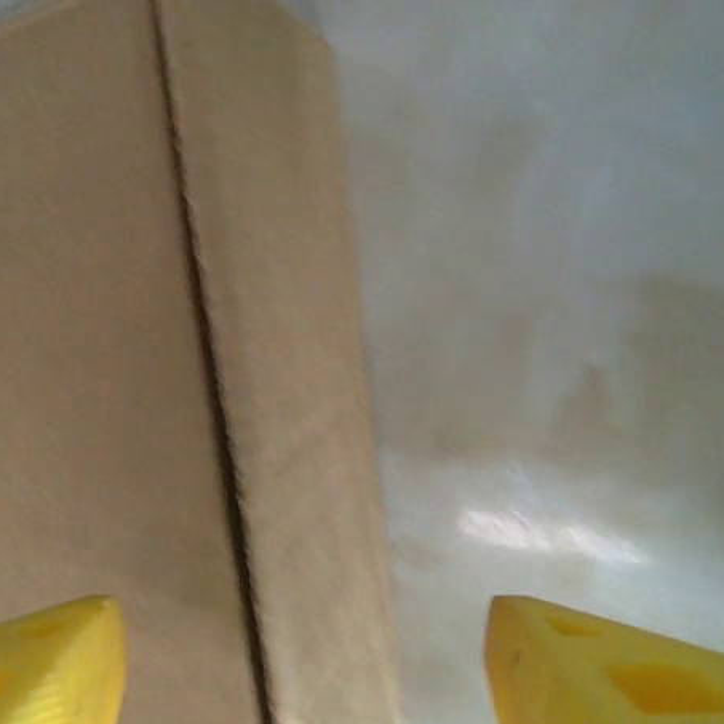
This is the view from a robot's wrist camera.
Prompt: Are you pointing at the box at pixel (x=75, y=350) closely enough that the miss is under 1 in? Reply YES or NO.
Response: NO

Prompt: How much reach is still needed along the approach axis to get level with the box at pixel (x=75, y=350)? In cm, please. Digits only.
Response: 2.3

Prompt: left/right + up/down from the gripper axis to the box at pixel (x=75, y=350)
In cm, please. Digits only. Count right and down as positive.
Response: [-3.6, -3.5]

